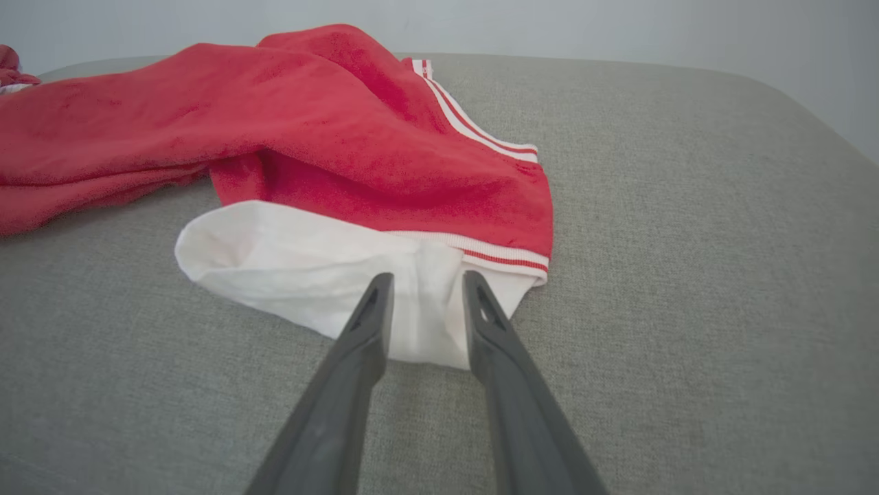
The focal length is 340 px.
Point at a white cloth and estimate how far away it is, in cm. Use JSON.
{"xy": [288, 260], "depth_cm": 16.1}
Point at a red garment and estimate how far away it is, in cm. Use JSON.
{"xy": [321, 126], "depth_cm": 18.9}
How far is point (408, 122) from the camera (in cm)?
22.6
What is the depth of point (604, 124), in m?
0.250
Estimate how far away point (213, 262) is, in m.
0.156
